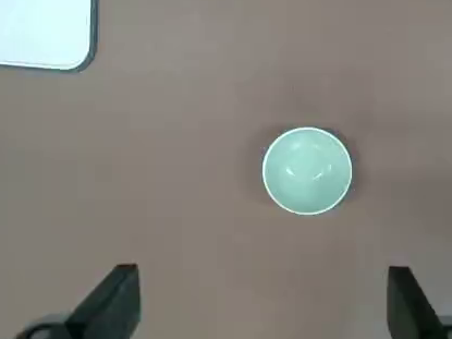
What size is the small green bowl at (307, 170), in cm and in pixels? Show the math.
Actual size ≈ 12.8 cm
Edges: (261, 171), (352, 171)
Size in the image = 352 - 261 = 91 px
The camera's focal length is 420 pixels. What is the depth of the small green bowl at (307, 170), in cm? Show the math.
Depth = focal length * actual size / size in the image = 420 * 12.8 / 91 = 59.1 cm
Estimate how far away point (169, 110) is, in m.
0.62
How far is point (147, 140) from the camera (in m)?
0.63
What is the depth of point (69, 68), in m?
0.61
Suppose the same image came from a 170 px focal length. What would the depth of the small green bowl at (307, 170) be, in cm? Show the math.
Depth = focal length * actual size / size in the image = 170 * 12.8 / 91 = 23.9 cm
